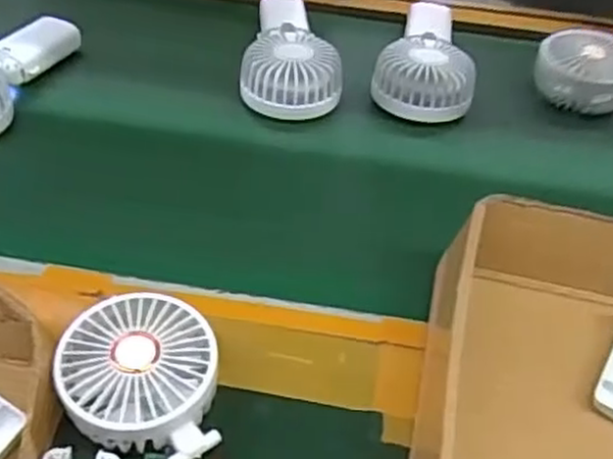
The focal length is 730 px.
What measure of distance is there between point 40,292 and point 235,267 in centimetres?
15.9

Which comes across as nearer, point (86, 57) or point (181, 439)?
point (181, 439)

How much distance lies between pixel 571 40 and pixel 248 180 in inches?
12.87

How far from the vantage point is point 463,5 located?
761 millimetres

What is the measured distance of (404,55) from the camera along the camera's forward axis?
640 millimetres

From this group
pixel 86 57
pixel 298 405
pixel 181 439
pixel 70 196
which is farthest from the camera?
pixel 86 57

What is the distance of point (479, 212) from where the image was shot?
0.454 meters

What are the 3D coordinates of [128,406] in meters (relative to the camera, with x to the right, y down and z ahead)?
(-0.094, 0.094, 0.383)

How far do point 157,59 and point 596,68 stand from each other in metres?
0.396

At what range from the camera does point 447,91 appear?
0.630 metres

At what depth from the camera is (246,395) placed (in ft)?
1.415

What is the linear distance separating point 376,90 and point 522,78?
0.146m

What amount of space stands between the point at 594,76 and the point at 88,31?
1.549 feet

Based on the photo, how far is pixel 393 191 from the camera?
605mm

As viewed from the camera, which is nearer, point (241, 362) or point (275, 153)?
point (241, 362)

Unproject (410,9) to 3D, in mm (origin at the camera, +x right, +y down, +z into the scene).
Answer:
(104, -220, 743)

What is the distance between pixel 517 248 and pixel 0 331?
0.321m

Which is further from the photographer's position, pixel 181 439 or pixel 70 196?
pixel 70 196

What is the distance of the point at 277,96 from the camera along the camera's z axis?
2.021ft

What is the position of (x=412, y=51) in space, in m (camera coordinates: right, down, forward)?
(0.091, -0.153, 0.640)

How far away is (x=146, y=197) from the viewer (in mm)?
570

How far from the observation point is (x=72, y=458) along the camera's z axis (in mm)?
390

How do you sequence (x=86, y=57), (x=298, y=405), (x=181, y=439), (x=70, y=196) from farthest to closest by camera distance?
(x=86, y=57), (x=70, y=196), (x=298, y=405), (x=181, y=439)
